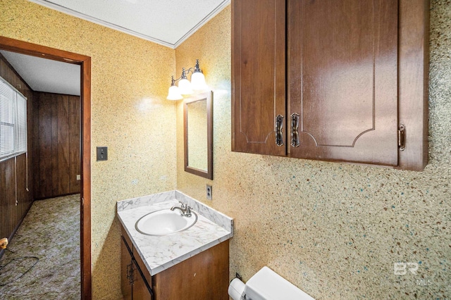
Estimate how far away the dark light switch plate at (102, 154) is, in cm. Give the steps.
Opposite edges: (102, 146), (102, 161)
Real size ≈ 12.5 cm
Size in the image = 161 - 146 = 15 px
Focal length ≈ 190 px
Depth = focal length × real size / size in the image = 190 × 12.5 / 15 = 158.3 cm
